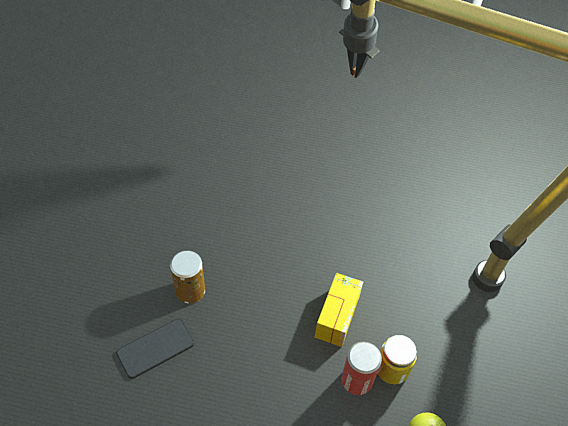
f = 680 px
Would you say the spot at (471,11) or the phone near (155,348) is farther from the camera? phone near (155,348)
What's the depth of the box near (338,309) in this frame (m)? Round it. 1.4
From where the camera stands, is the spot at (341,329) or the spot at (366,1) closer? spot at (366,1)
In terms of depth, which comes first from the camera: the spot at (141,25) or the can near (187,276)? can near (187,276)
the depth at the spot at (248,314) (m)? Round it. 1.5
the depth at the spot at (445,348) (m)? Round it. 1.5
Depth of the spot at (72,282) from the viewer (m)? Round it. 1.5
